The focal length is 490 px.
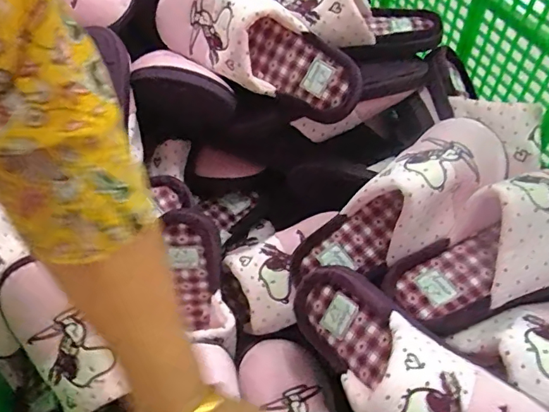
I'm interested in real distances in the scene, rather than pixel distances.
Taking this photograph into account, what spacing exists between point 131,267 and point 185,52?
318mm

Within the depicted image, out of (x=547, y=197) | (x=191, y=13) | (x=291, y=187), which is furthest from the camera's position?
(x=291, y=187)

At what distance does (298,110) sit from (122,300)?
0.312m

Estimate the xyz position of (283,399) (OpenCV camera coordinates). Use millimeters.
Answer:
(9, 192, 481)

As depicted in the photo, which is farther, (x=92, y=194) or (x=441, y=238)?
(x=441, y=238)

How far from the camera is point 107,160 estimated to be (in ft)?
0.907

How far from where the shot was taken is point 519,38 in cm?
51.0

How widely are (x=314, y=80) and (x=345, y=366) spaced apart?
0.293 m

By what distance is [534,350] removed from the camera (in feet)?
1.209

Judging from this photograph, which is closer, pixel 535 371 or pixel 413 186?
pixel 535 371

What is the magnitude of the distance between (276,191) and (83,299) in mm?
393

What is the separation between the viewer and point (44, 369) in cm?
42.1

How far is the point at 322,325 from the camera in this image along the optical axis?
437 millimetres

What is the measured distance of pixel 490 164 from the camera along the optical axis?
452 millimetres

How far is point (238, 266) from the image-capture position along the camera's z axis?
1.644ft

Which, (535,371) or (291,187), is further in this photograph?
(291,187)

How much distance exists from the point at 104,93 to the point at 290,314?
0.301m

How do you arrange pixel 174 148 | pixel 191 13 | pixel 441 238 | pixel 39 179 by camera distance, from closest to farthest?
pixel 39 179
pixel 441 238
pixel 191 13
pixel 174 148

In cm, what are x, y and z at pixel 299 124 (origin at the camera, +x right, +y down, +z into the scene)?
(2.9, -9.3, 55.6)

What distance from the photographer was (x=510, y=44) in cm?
52.5

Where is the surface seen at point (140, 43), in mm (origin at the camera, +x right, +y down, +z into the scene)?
(-158, -192, 573)

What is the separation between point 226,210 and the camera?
627 mm

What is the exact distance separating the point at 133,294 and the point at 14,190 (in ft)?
0.295
